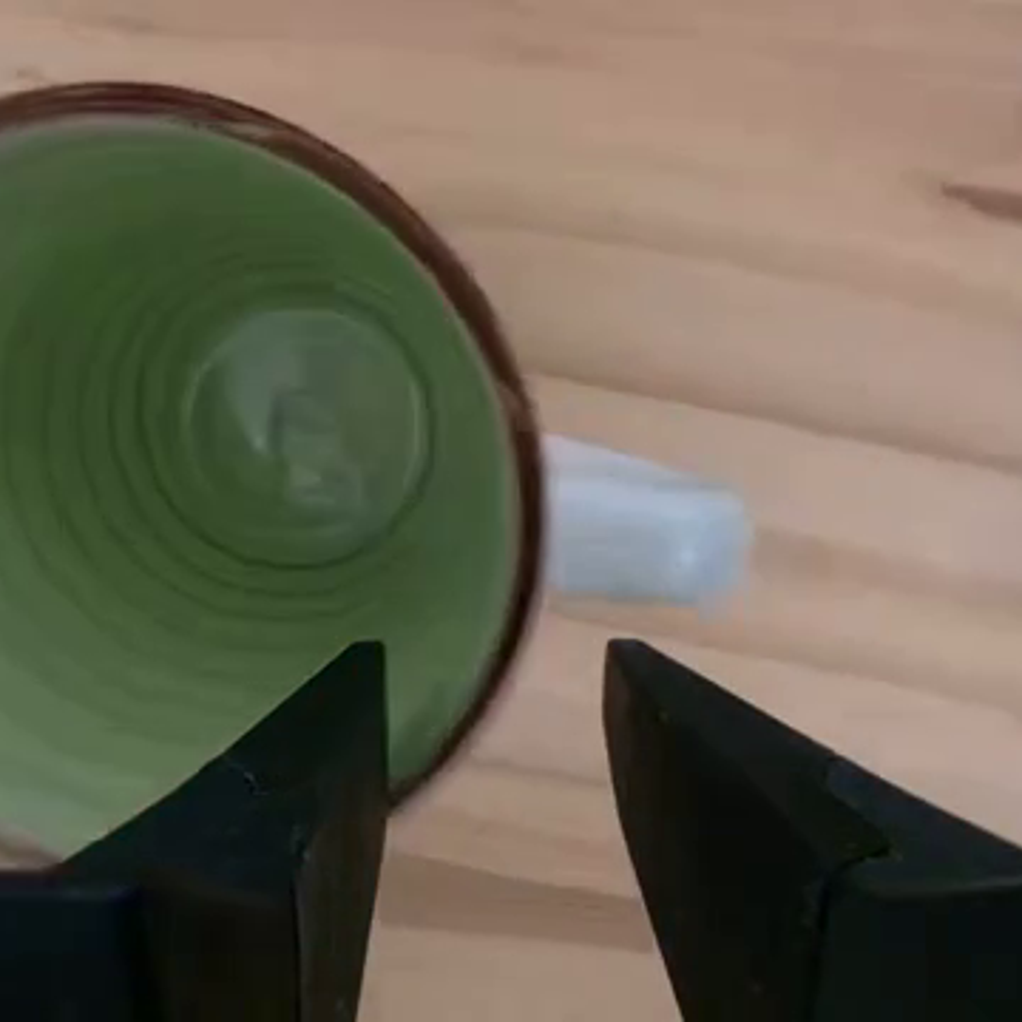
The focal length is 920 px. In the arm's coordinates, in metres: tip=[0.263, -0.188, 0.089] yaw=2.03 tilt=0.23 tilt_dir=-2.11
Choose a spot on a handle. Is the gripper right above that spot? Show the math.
Handle: pixel (651, 532)
Going straight down, the gripper lands at: (526, 524)
Gap right in the image ≈ 0.028 m
Gap up in the image ≈ -0.002 m
Image right, in the arm's axes = (cos(yaw), sin(yaw)) = (cos(2.03), sin(2.03)) = (-0.443, 0.896)
Image up, in the arm's axes = (-sin(yaw), cos(yaw)) = (-0.896, -0.443)
Move = gap right * image right + gap up * image up = 0.028 * (-0.443, 0.896) + (-0.002) * (-0.896, -0.443) = (-0.011, 0.026) m
New position = tip + move = (0.263, -0.188) + (-0.011, 0.026) = (0.252, -0.162) m
Length of the move = sqrt((-0.011)^2 + 0.026^2) = 0.028 m
Lined up (within 0.02 m)? 0.028 >= 0.02, so no
